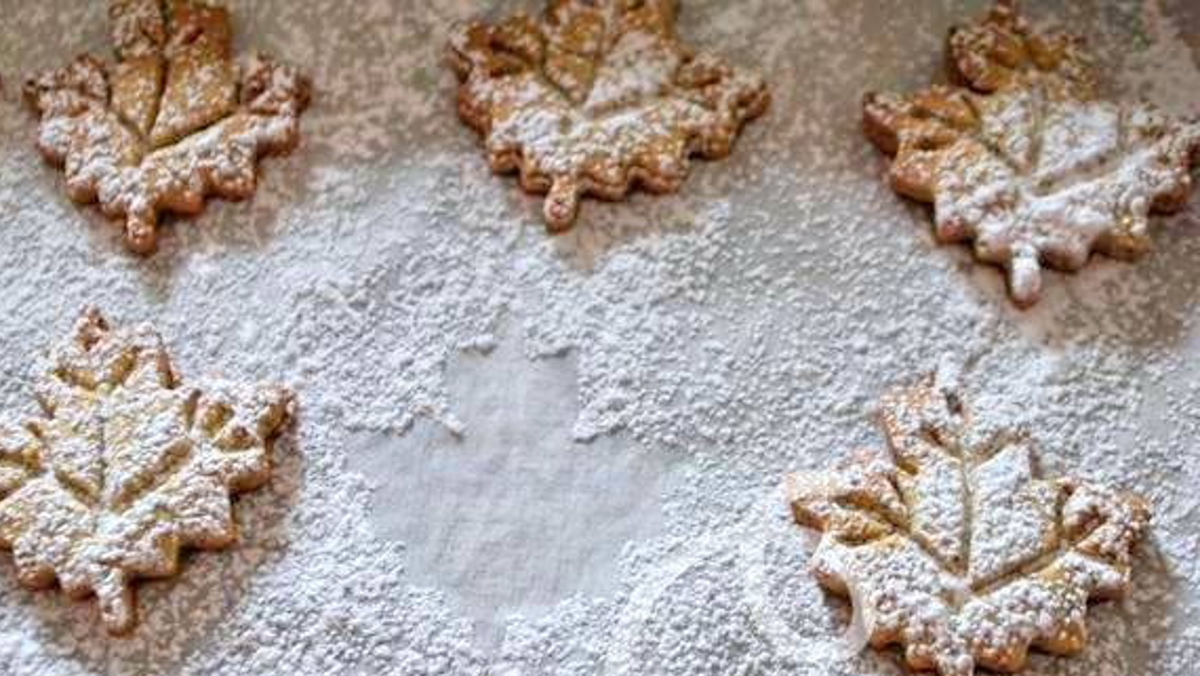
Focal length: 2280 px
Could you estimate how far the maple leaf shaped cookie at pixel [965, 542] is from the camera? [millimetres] 427 mm
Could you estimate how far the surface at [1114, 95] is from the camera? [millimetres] 490 mm
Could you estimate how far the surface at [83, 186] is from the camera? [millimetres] 477 mm
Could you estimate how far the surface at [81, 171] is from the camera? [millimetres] 479 mm
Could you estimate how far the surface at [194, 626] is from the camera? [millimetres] 430 mm
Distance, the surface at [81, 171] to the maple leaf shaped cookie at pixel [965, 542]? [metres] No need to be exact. 0.20 m
